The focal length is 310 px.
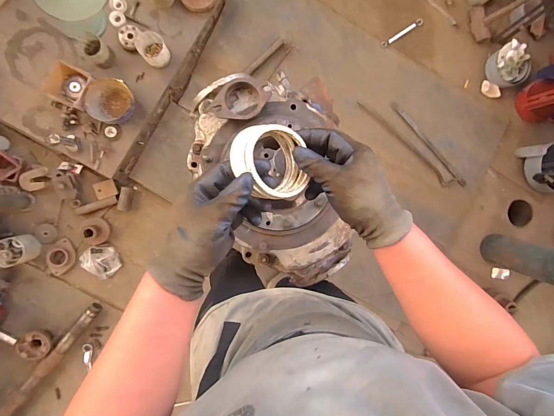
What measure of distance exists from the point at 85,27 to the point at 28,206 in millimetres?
767

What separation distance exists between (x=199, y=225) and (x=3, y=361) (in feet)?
5.278

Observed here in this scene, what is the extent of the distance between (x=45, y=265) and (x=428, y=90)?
6.167 ft

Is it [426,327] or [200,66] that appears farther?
[200,66]

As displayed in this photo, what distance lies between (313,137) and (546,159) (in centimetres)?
160.6

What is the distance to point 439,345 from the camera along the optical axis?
1.238 feet

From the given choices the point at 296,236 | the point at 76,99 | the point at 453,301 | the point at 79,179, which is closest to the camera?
the point at 453,301

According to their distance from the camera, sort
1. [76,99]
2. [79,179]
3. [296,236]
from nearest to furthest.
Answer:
[296,236] < [76,99] < [79,179]

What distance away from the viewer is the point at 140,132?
1348 millimetres

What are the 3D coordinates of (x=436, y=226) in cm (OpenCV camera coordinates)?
(81.1, 9.3, 153.4)

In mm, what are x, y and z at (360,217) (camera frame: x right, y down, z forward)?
(100, 11, 362)

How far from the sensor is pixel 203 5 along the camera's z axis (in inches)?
50.20

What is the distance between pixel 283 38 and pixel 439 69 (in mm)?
796

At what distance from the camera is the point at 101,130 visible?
1.292 m

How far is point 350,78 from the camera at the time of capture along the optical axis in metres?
1.437

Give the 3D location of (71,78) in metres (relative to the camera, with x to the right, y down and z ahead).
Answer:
(-0.810, -0.519, 1.267)

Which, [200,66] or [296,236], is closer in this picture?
[296,236]

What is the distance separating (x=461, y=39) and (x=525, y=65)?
0.326m

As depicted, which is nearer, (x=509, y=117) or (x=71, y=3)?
(x=71, y=3)

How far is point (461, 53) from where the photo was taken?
1.426m

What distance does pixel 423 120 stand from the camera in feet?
4.778

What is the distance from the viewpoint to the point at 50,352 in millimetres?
1354

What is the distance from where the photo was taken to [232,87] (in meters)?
0.688
